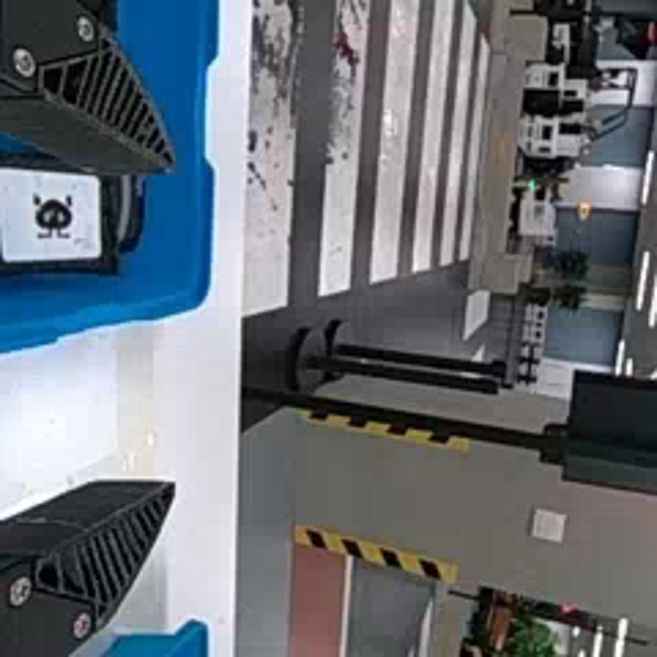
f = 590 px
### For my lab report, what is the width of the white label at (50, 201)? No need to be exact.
6 cm.

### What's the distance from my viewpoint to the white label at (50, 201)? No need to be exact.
38 cm.

